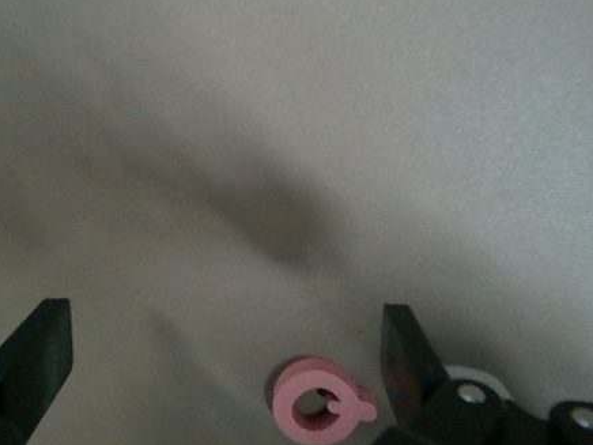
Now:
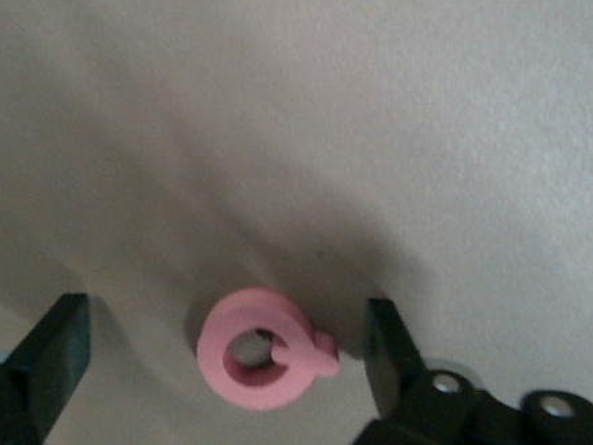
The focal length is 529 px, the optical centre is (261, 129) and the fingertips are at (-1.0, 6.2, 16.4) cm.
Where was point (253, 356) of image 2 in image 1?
[313, 408]
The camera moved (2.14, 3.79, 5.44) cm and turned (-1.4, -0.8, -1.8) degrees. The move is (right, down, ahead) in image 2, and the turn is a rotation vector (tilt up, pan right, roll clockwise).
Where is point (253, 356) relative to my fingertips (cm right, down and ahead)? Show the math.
Match in image 1: (313, 408)
Lens distortion: small
Without the rotation = (313, 408) rotated by (1.4, 0.8, 1.8) degrees = (311, 394)
Disparity in x = 311 - 253 = 58 px
Pixels from centre = 311 - 261 = 50 px
Depth = (focal length * move right - pixels from centre * move ahead) / disparity = (529 * 2.14 - 50 * 5.44) / 58 = (1132.06 - 272) / 58 = 860.06 / 58 = 14.8 cm
Right of the camera = (x - centre x) * depth / focal length = (253 - 261) * 14.8 / 529 = -0.2 cm
Down from the camera = (y - centre y) * depth / focal length = (356 - 129) * 14.8 / 529 = 6.4 cm
Offset = (right, down, depth) - fingertips = (-0.2, 6.4, 14.8) - (-1.0, 6.2, 16.4) = (0.8, 0.2, -1.6) cm
Between the fingers? yes
